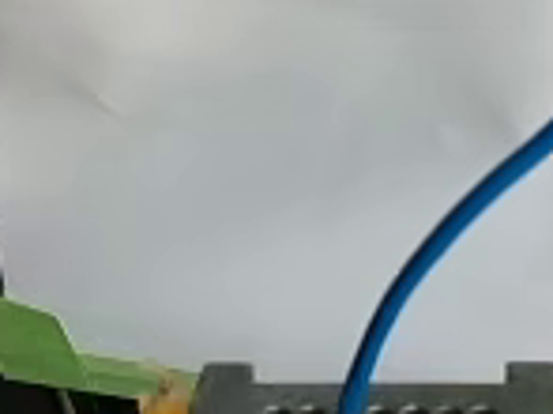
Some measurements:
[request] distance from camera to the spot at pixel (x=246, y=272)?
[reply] 40.5 cm
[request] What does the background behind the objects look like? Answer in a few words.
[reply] A plain, light grey-white surface
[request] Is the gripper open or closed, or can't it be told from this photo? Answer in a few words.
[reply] Can't tell from this photo
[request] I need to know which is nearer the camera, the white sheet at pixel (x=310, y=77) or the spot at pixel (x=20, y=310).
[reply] The white sheet at pixel (x=310, y=77)
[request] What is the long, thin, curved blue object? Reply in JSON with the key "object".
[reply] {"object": "wire"}
